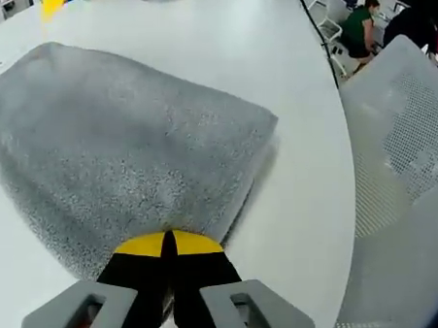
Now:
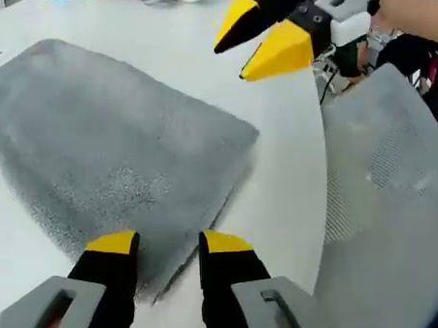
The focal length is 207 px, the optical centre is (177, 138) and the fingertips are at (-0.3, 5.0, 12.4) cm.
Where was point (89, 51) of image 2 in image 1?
[87, 50]
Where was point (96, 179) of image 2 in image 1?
[97, 183]
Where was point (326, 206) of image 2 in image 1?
[355, 196]
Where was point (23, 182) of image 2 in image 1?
[20, 191]
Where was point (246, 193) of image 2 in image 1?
[268, 188]
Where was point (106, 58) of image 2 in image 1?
[104, 55]
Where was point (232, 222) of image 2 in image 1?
[254, 222]
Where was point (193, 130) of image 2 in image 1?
[203, 122]
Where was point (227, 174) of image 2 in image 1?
[245, 167]
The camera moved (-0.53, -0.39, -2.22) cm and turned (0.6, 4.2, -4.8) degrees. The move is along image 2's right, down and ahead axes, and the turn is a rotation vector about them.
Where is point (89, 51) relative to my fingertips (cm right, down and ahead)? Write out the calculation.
Match in image 1: (87, 50)
Lens distortion: large, but it has little effect on this depth
Without the rotation = (87, 50) rotated by (-0.6, -4.2, 4.8) degrees = (77, 42)
Disparity in x = 77 - 89 = -12 px
Pixels from centre = 77 - 177 = -100 px
Depth = (focal length · move right - pixels from centre · move ahead) / disparity = (207 · (-0.53) - (-100) · (-2.22)) / (-12) = (-109.71 - 222) / (-12) = -331.71 / (-12) = 27.6 cm
Right of the camera ≈ -13.5 cm
Down from the camera ≈ -13.4 cm
From the fingertips = (right, down, depth) - fingertips = (-13.5, -13.4, 27.6) - (-0.3, 5.0, 12.4) = (-13.2, -18.4, 15.2) cm
Between the fingers? no
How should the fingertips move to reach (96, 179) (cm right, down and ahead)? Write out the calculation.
Match in image 1: (97, 183)
Lens distortion: small
Without the rotation = (97, 183) rotated by (-0.6, -4.2, 4.8) degrees = (75, 179)
Disparity in x = 75 - 96 = -21 px
Pixels from centre = 75 - 177 = -102 px
Depth = (focal length · move right - pixels from centre · move ahead) / disparity = (207 · (-0.53) - (-102) · (-2.22)) / (-21) = (-109.71 - 226.44) / (-21) = -336.15 / (-21) = 16.0 cm
Right of the camera ≈ -6.7 cm
Down from the camera ≈ 3.3 cm
From the fingertips = (right, down, depth) - fingertips = (-6.7, 3.3, 16.0) - (-0.3, 5.0, 12.4) = (-6.4, -1.7, 3.6) cm
Between the fingers? no
